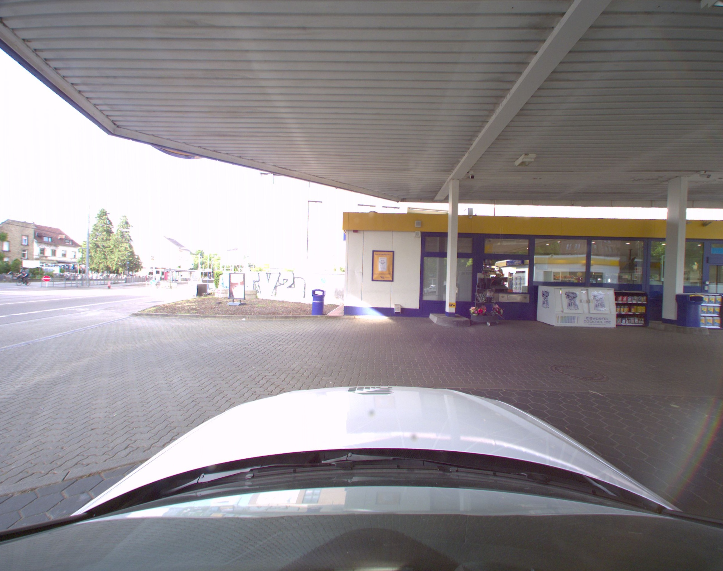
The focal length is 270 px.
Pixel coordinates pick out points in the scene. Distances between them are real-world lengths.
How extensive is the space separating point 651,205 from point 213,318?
17171 mm

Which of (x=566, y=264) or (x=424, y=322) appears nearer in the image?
(x=424, y=322)

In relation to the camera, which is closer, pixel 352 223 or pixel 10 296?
pixel 352 223

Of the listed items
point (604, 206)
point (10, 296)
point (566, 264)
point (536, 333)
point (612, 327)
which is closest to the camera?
point (536, 333)

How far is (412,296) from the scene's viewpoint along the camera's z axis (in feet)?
30.6

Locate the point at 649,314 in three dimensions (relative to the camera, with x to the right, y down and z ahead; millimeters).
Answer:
(9523, 1027, 9114)

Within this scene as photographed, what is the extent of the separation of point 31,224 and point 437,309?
94906mm

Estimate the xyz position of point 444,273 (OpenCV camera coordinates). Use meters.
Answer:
(2.70, -0.37, 9.39)

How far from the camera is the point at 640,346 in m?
6.20

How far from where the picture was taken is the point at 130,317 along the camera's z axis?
10970mm

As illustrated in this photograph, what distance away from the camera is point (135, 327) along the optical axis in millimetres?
8788

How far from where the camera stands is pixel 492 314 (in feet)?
26.8

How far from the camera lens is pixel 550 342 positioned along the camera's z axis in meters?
6.39

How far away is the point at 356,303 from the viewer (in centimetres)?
943

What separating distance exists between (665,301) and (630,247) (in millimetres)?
3810

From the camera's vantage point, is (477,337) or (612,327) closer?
(477,337)

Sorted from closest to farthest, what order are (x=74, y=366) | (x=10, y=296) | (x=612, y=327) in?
(x=74, y=366), (x=612, y=327), (x=10, y=296)

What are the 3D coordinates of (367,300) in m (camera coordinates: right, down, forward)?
(0.04, 0.56, 9.38)

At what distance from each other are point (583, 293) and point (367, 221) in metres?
7.11

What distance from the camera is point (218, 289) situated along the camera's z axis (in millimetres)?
19091

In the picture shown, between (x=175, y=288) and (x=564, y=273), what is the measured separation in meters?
39.5

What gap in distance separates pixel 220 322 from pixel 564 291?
436 inches

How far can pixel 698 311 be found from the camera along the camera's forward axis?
8.58 meters
